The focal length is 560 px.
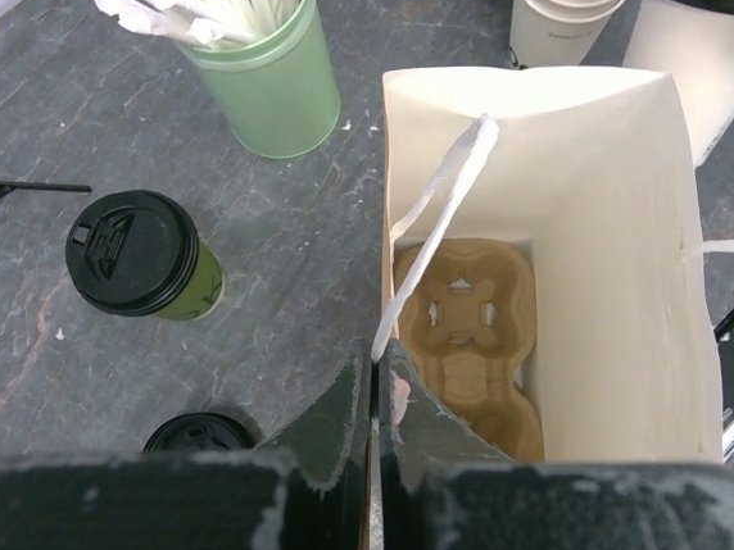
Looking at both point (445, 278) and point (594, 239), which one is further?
point (445, 278)

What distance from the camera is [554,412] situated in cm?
33.2

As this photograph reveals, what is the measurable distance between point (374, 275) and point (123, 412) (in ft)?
0.79

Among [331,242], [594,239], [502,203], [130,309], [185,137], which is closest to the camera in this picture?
[594,239]

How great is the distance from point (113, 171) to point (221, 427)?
0.27 m

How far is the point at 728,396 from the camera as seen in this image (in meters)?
0.43

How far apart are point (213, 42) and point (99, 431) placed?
0.32 metres

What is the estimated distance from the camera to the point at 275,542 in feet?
0.10

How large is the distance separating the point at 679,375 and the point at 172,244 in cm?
30.5

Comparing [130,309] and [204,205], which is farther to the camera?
[204,205]

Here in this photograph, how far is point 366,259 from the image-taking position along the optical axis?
19.03 inches

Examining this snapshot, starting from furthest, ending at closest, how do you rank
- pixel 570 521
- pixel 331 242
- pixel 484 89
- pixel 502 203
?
pixel 331 242
pixel 502 203
pixel 484 89
pixel 570 521

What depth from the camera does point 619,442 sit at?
256 millimetres

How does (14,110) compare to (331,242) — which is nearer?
(331,242)

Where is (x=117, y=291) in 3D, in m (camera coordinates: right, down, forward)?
(-0.164, 0.011, 0.369)

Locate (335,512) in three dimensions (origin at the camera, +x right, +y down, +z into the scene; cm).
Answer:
(-0.3, 1.9, 4.5)

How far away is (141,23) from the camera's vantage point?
12.68 inches

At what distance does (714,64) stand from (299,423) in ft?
1.02

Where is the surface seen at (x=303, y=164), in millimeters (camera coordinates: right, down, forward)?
(-58, -101, 511)

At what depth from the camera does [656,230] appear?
0.23 metres

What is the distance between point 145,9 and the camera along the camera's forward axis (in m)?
0.32

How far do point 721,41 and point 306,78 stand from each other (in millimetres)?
275

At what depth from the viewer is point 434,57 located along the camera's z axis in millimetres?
528
